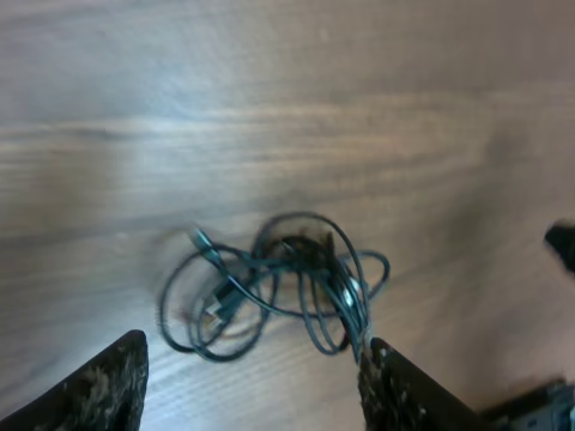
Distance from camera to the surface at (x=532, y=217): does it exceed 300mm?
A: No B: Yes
B

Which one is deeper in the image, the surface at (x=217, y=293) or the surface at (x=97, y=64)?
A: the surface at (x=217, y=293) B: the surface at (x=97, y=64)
A

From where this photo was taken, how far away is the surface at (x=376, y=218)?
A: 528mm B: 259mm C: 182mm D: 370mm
D

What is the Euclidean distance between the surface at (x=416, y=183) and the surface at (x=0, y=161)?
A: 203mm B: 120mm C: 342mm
C

